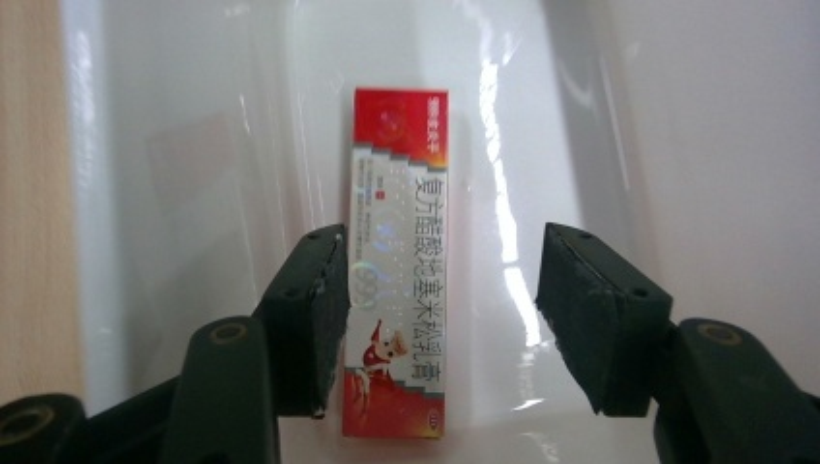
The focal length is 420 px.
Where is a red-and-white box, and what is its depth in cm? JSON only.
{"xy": [393, 343], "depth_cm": 16.5}
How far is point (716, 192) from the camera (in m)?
0.204
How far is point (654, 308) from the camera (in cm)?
6.9
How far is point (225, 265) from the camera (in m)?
0.194
